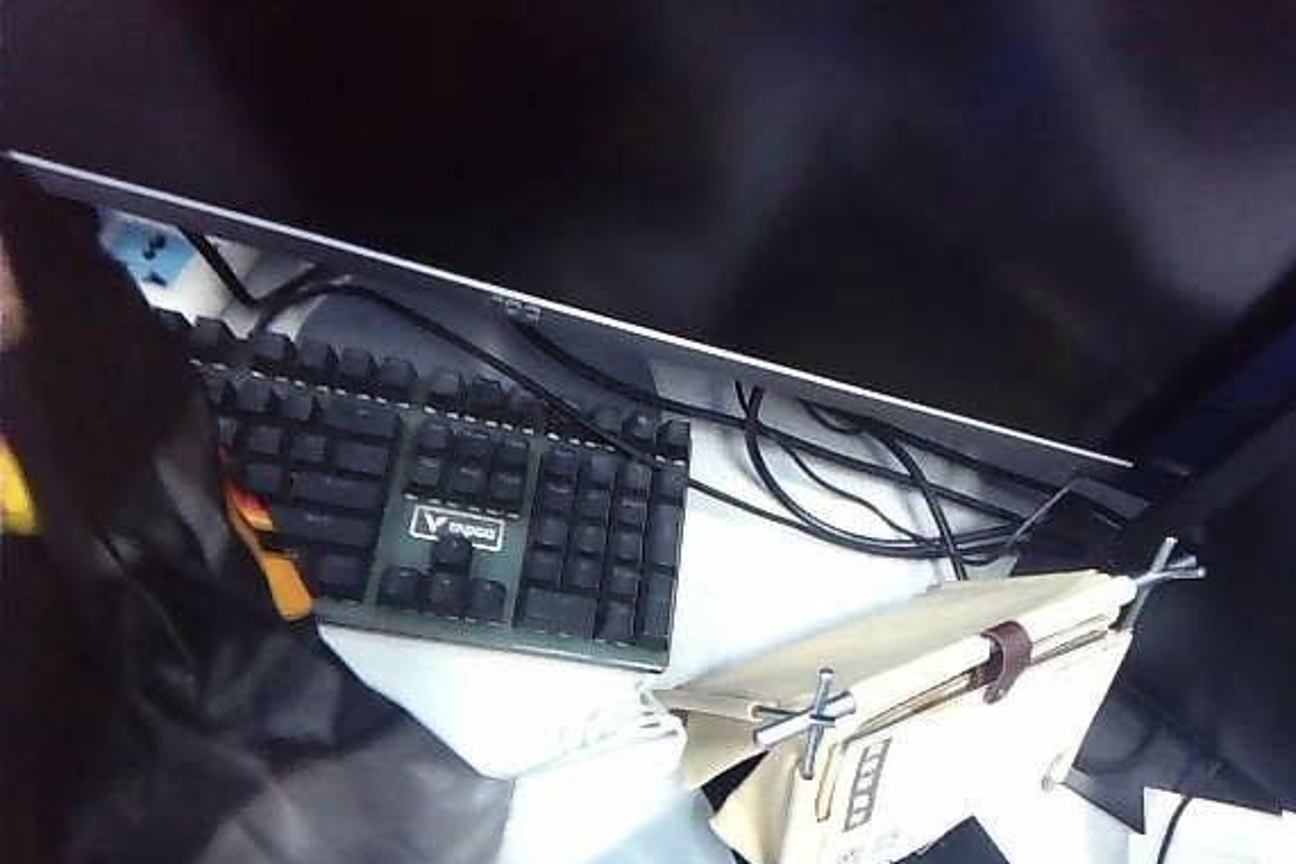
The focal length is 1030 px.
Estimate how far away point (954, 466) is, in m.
0.67
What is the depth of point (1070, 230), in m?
0.40
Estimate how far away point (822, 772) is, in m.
0.42
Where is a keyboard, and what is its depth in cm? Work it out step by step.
Position in the image: (441, 509)
Edge pixels: (384, 630), (434, 372)
Size in the image = √((434 - 384)² + (630 - 372)²) = 263 px
Actual size ≈ 13.4 cm
Depth = focal length · actual size / size in the image = 1030 · 13.4 / 263 = 52.5 cm
